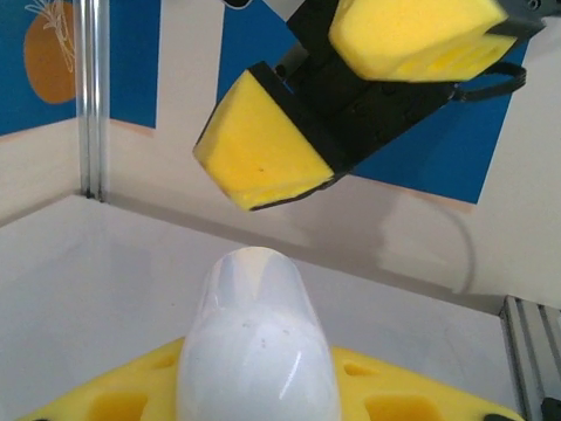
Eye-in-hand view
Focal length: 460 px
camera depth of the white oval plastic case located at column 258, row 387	5.6 centimeters
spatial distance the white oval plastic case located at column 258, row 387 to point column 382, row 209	67.1 centimeters
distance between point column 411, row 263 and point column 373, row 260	5.9 centimeters
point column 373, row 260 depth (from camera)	74.1 centimeters
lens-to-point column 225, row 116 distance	17.1 centimeters
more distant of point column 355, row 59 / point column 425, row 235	point column 425, row 235
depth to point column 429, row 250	70.6 centimeters
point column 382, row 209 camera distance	70.8 centimeters
